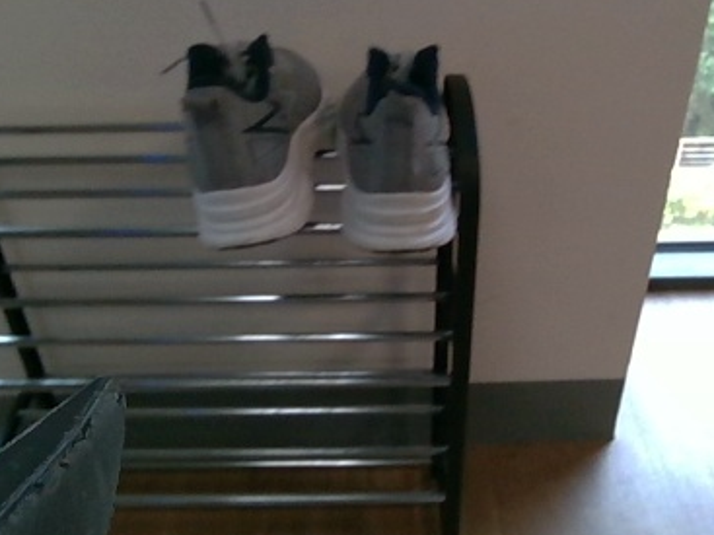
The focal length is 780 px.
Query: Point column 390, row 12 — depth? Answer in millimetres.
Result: 567
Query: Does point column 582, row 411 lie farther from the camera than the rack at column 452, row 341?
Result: Yes.
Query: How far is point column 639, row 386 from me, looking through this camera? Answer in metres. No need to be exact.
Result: 1.09
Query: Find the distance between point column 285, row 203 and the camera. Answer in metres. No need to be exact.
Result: 0.51
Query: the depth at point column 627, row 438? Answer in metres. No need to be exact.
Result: 1.02
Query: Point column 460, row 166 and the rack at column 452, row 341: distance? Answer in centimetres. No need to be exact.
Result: 15
